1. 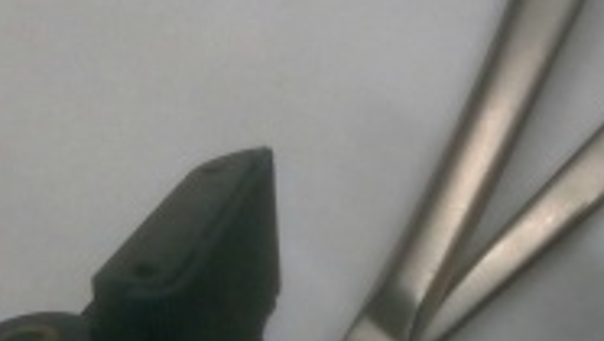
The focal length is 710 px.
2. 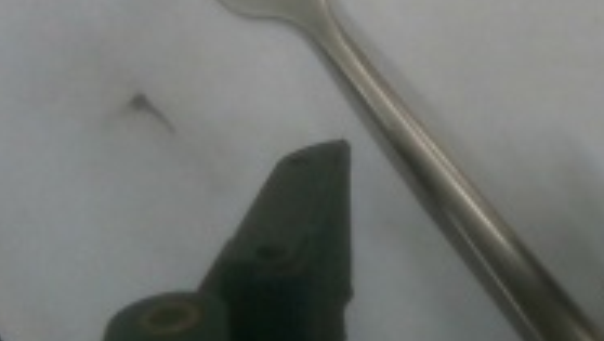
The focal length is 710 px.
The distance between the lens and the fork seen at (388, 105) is one hundred twenty-two millimetres.
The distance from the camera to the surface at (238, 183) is one hundred twenty-eight millimetres.
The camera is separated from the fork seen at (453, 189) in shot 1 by one hundred thirty-two millimetres.
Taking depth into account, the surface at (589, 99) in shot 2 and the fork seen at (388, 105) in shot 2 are thirty-five millimetres apart.
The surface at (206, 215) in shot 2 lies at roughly one hundred twenty-nine millimetres from the camera.
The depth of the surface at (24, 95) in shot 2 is one hundred thirty-five millimetres.
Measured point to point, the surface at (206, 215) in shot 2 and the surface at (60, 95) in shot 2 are thirty-four millimetres apart.
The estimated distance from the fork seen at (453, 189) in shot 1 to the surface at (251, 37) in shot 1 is fifty-four millimetres.
